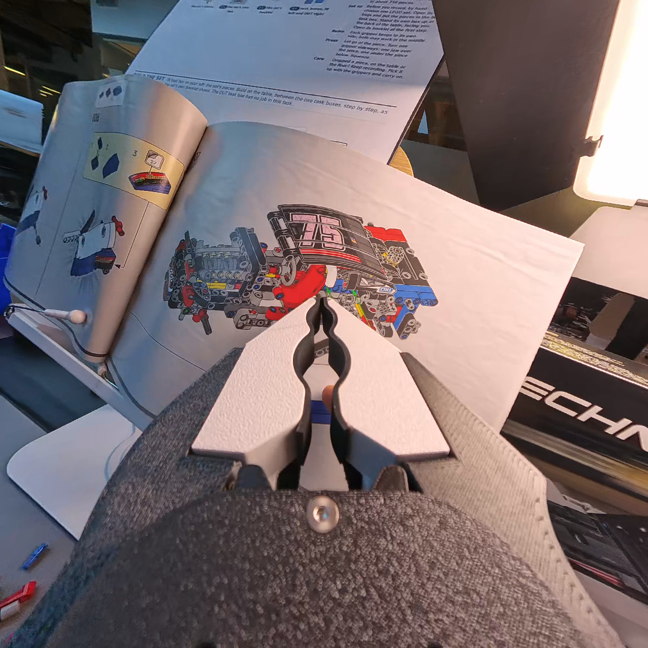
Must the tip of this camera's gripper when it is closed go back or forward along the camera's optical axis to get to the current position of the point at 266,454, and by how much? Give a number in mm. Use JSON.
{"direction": "back", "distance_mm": 87}

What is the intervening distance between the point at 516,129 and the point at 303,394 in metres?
0.235

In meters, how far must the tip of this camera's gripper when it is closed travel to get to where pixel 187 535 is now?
0.120

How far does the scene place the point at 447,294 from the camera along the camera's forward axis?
15.2cm

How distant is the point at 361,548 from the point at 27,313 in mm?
307

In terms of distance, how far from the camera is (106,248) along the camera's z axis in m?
0.185

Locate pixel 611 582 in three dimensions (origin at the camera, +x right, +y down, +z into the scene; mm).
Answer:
(190, 171, 180)

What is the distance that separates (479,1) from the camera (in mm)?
127

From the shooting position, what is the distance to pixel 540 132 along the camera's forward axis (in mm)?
190

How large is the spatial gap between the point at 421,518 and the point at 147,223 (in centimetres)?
22.3

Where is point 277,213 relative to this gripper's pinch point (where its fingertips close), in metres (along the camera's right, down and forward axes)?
(-0.027, -0.051, 0.008)

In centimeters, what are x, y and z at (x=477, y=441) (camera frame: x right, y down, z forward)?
(3.7, 2.9, 6.6)

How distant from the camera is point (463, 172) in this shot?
2661mm

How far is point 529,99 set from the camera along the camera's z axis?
168mm

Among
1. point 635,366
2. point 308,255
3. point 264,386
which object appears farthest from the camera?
point 635,366

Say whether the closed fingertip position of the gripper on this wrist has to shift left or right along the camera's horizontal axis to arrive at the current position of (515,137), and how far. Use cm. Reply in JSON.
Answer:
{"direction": "right", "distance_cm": 13.7}

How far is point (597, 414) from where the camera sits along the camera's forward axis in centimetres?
16.7

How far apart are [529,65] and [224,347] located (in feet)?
0.759

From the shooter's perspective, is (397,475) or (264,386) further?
(264,386)

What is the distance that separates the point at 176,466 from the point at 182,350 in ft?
0.355

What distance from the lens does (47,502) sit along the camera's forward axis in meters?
0.249

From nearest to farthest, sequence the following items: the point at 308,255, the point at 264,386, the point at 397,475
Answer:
the point at 397,475, the point at 264,386, the point at 308,255

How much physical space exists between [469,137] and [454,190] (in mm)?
2714

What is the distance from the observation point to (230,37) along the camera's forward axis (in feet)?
0.760

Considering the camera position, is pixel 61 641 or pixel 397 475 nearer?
pixel 61 641

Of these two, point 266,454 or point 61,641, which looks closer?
point 61,641

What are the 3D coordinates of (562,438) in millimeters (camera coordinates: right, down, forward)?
(156, 75, 178)
